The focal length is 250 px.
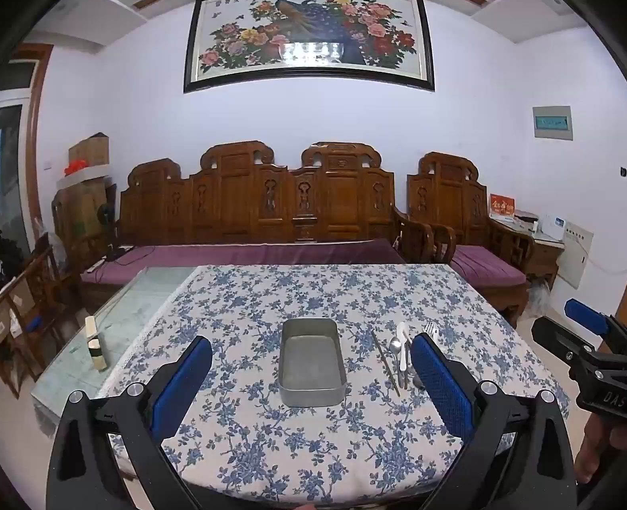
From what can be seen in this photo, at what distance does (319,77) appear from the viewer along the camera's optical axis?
134.7 centimetres

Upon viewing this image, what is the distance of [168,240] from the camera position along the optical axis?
1.576m

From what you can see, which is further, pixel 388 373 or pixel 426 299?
pixel 426 299

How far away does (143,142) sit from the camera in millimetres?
1451

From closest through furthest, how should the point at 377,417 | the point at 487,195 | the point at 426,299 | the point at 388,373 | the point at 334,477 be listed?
the point at 334,477 < the point at 377,417 < the point at 388,373 < the point at 426,299 < the point at 487,195

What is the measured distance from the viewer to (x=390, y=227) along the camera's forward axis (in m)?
1.572

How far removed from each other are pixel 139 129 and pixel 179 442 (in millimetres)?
2100

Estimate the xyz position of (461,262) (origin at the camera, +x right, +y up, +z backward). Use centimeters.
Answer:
(83.3, -3.2, -119.8)

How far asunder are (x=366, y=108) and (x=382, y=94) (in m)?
0.169

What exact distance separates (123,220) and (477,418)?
2.218m

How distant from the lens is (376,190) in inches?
61.13

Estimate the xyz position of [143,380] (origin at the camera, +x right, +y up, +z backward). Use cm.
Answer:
(-37.5, -27.0, -39.1)

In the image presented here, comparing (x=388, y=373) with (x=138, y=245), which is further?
(x=138, y=245)

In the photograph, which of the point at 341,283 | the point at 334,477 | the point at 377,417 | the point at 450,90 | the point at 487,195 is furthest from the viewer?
the point at 487,195

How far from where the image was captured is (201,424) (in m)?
0.323

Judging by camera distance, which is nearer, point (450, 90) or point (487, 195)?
point (450, 90)

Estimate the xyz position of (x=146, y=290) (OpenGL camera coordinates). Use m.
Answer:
(-0.624, -0.125, -0.755)

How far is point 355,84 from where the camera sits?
4.472ft

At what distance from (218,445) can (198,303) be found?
47.8 cm

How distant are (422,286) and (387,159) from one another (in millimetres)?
1067

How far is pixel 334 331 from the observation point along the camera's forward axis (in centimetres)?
54.7

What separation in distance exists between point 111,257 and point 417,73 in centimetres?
254.5

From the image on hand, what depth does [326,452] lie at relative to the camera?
294 millimetres
